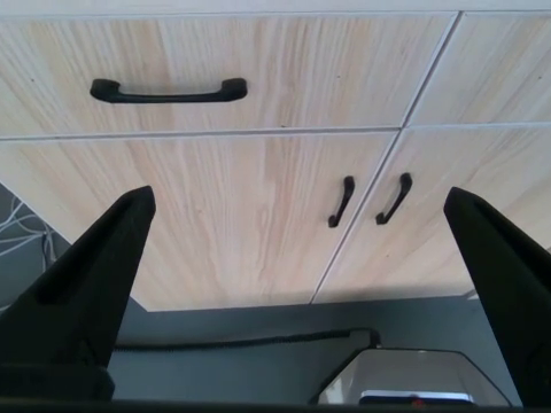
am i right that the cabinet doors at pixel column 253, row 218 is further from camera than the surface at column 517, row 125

Yes

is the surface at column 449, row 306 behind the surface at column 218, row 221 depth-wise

Yes

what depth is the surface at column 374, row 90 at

344 mm

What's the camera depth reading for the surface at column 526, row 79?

347 mm

